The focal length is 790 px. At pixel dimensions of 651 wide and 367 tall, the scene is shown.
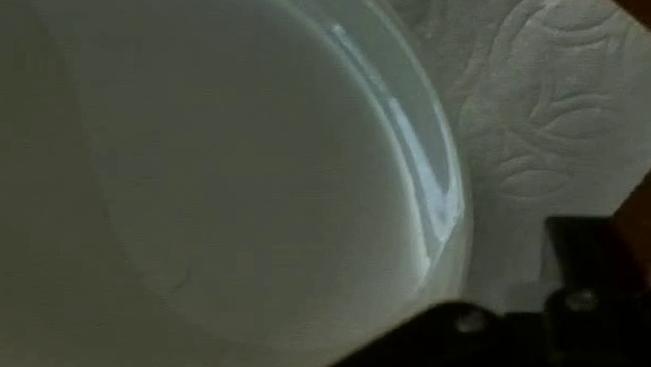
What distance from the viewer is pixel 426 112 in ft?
0.826

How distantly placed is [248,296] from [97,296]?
55 mm

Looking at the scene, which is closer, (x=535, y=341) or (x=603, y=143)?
(x=535, y=341)

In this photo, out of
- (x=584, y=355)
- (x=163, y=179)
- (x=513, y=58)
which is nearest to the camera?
(x=584, y=355)

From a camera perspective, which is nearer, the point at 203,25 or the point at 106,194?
the point at 203,25

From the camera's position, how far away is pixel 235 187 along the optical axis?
279 millimetres

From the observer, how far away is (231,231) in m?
0.287

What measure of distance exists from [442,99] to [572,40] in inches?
1.80

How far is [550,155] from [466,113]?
0.033m

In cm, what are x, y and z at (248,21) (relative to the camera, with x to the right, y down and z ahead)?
(-2.4, -5.1, 25.4)

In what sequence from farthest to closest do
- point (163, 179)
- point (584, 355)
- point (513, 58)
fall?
point (163, 179) → point (513, 58) → point (584, 355)

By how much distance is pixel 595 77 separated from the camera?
249 millimetres

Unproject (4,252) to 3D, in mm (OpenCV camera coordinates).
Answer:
(-111, 24, 295)

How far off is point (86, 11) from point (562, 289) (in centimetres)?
18.3

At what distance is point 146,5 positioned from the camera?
254 mm

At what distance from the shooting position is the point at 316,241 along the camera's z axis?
0.284 metres

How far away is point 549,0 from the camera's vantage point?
0.242 m

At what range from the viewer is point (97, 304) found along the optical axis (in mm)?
304

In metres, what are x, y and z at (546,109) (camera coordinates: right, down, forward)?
(0.074, -0.025, 0.257)

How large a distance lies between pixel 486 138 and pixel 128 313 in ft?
0.482

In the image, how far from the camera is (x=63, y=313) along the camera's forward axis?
0.305m

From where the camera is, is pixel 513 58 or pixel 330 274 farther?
pixel 330 274

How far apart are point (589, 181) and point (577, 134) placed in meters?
0.020
